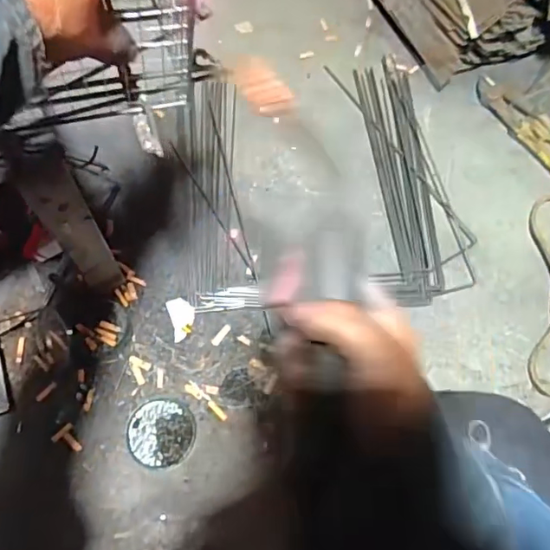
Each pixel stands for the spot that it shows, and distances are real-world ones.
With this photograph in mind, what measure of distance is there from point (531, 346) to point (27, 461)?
79.0cm

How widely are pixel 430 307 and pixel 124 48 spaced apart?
2.199 ft

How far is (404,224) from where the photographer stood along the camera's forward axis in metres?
0.893

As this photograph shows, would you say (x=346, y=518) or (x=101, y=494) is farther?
(x=101, y=494)

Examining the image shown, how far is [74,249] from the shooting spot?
2.169ft

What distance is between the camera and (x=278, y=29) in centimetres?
101.4

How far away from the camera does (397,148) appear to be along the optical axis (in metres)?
0.937

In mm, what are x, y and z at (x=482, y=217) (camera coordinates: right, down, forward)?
(357, -99, 908)

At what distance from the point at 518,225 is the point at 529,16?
35.5cm

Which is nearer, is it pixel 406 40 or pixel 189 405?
pixel 189 405

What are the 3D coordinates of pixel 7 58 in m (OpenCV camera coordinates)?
(-0.105, -0.085, 0.201)

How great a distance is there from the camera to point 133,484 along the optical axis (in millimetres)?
738

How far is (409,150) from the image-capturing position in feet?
3.076

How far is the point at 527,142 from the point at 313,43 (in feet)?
1.429

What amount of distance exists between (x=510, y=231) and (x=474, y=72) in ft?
1.027

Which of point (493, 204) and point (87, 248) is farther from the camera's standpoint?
point (493, 204)

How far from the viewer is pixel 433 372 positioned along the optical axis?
0.826 m

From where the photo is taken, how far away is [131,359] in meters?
0.789

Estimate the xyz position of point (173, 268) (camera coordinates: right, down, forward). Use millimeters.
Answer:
(-164, -10, 841)

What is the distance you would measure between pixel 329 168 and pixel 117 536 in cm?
66.2

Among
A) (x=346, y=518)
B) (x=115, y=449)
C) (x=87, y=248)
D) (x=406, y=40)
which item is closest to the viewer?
(x=346, y=518)

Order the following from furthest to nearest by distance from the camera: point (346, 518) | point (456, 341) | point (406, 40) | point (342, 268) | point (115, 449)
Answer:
point (406, 40) → point (456, 341) → point (115, 449) → point (342, 268) → point (346, 518)

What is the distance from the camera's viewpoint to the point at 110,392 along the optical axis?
2.538 feet
